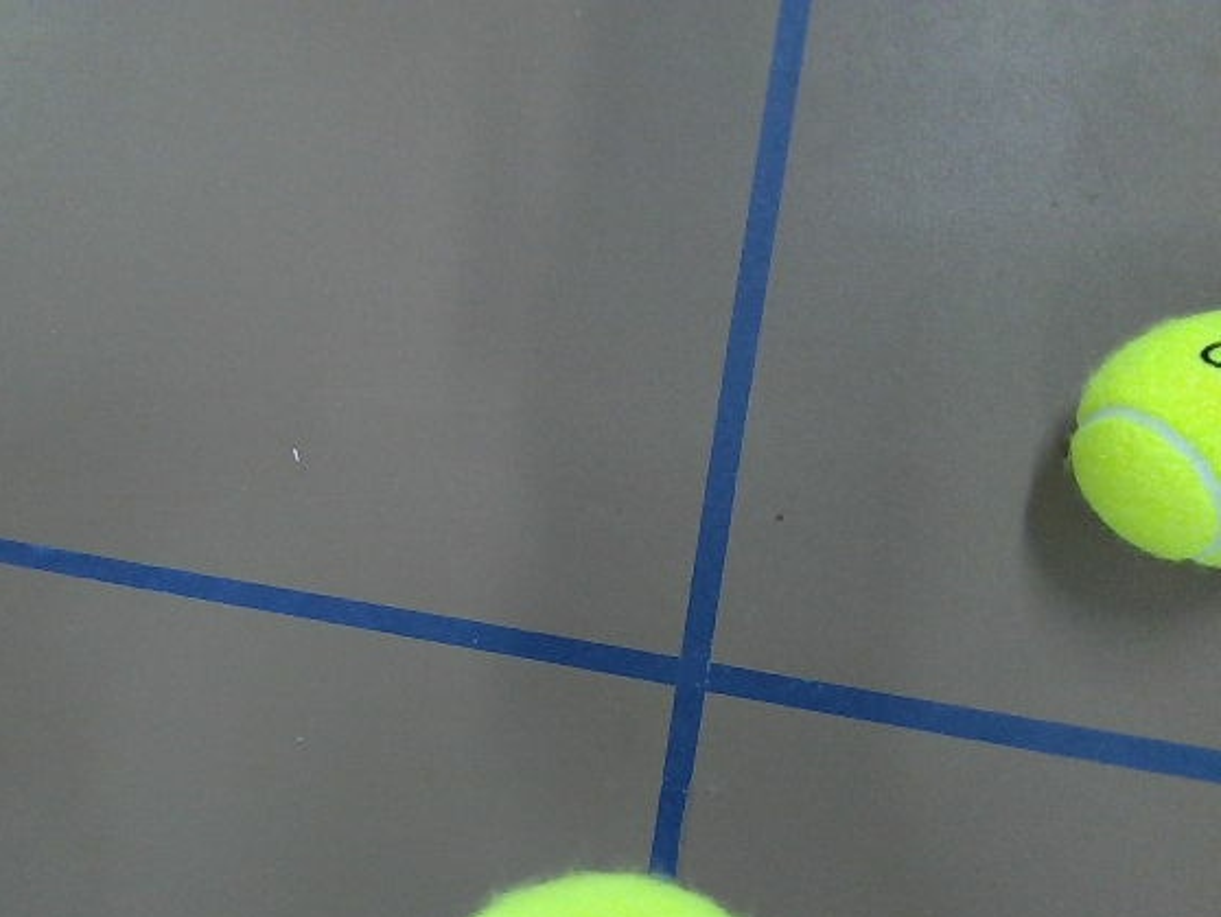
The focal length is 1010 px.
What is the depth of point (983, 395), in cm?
32.4
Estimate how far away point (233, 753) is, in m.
0.391
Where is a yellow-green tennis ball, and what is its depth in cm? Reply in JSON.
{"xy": [1145, 447], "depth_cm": 26.2}
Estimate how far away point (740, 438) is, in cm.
34.3
